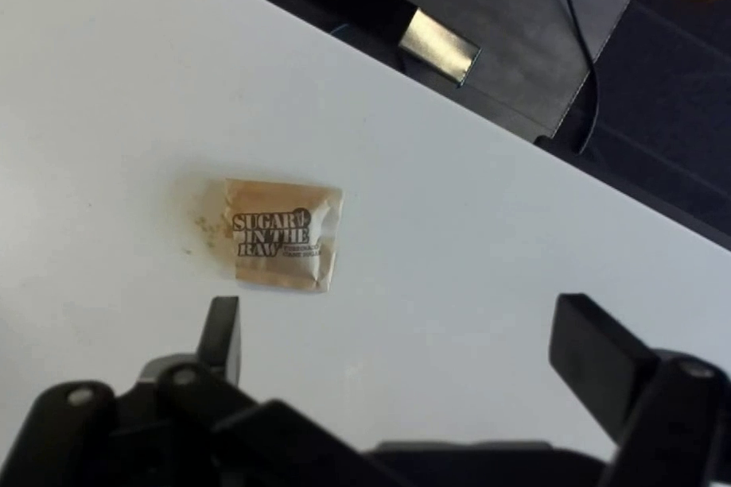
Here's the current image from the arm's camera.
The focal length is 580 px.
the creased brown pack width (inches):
2.0
